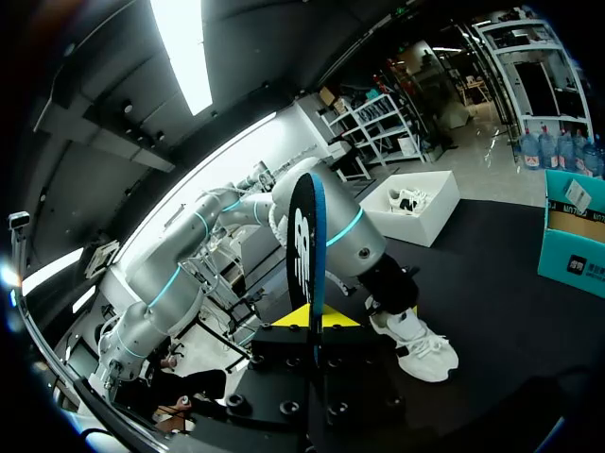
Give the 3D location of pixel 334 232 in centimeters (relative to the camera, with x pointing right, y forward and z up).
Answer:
(2.4, 27.4, -0.1)

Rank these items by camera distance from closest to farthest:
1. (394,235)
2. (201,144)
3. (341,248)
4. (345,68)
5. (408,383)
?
(341,248) → (408,383) → (394,235) → (345,68) → (201,144)

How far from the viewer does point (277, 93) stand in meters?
4.158

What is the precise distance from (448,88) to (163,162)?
7.041 meters

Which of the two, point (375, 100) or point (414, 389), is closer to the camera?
point (414, 389)

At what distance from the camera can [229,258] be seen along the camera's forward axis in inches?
159.61

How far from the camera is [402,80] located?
240.6 centimetres

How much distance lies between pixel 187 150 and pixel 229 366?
14.867 feet

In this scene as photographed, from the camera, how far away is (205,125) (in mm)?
3728

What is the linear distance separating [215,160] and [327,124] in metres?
2.955

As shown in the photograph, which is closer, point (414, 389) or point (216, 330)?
point (414, 389)

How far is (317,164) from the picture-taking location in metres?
0.285

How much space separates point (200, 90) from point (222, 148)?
288.0 centimetres

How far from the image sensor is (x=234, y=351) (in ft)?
7.005

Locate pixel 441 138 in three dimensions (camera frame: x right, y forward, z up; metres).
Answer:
(2.404, 2.944, 1.807)

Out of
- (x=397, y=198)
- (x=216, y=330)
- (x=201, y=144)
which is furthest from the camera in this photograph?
(x=201, y=144)

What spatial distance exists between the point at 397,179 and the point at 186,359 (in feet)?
13.516

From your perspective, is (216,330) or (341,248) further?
(216,330)

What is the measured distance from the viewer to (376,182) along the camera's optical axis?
60.36 inches

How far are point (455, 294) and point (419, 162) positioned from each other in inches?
137.87

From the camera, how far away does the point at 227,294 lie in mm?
1928

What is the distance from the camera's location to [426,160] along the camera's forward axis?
3008 millimetres

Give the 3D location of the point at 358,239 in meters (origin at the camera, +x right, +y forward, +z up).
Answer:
(0.060, 0.280, -0.010)
